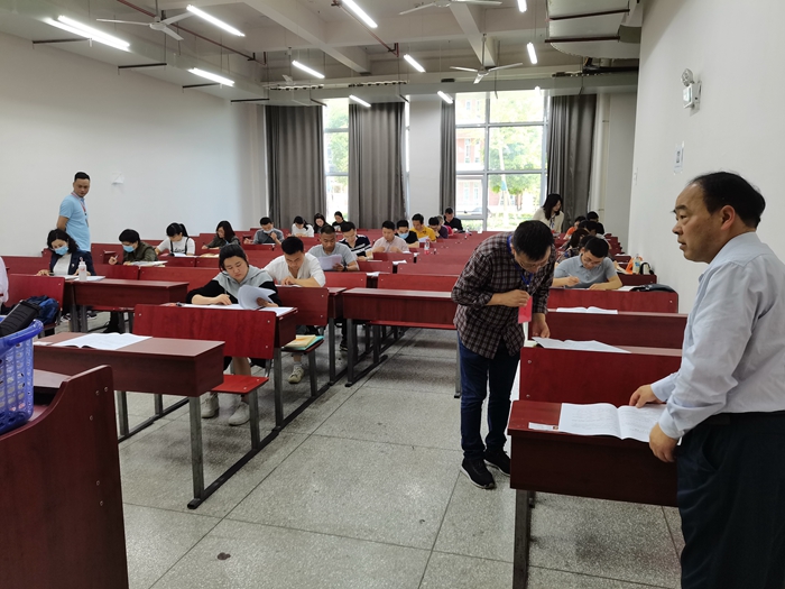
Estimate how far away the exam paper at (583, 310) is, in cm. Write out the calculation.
Endpoints: (556, 308), (618, 311)
Real span ≈ 39.6 cm
Apparent span = sqrt((618 - 556)^2 + (311 - 308)^2) = 62 px
Focal length ≈ 590 px
Depth = focal length * real span / apparent span = 590 * 39.6 / 62 = 376.8 cm
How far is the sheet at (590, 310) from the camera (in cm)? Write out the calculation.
Endpoints: (556, 308), (618, 311)
Real span ≈ 39.7 cm
Apparent span = sqrt((618 - 556)^2 + (311 - 308)^2) = 62 px
Depth = focal length * real span / apparent span = 590 * 39.7 / 62 = 377.8 cm
